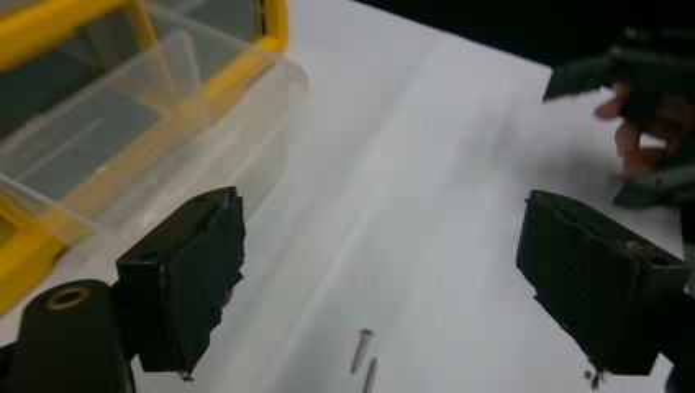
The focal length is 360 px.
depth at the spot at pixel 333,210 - 25.6 centimetres
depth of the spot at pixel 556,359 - 21.5 centimetres
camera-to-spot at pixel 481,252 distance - 25.0 centimetres
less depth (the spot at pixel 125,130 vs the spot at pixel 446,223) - The spot at pixel 125,130
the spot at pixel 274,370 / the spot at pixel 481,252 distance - 15.6 centimetres
